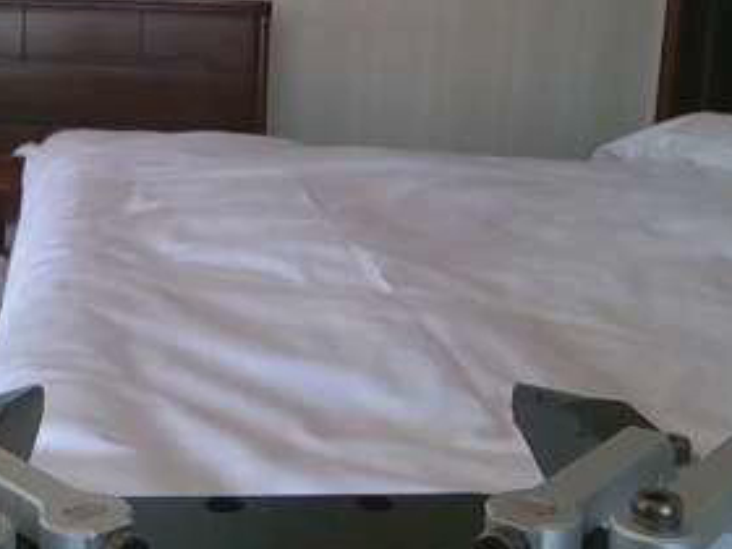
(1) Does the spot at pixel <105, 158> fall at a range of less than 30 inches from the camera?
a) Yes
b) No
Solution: b) No
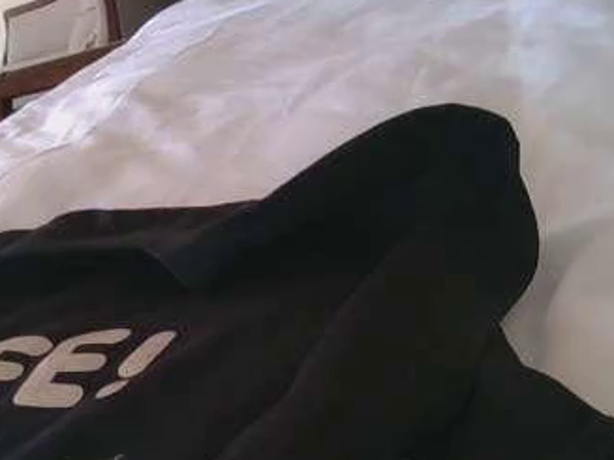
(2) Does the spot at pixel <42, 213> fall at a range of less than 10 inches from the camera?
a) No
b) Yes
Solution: a) No
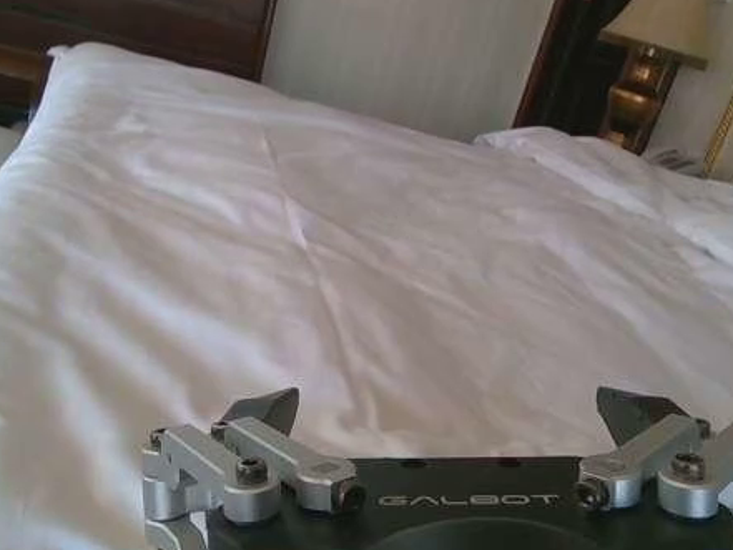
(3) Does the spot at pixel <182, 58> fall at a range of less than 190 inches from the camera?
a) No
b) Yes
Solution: b) Yes
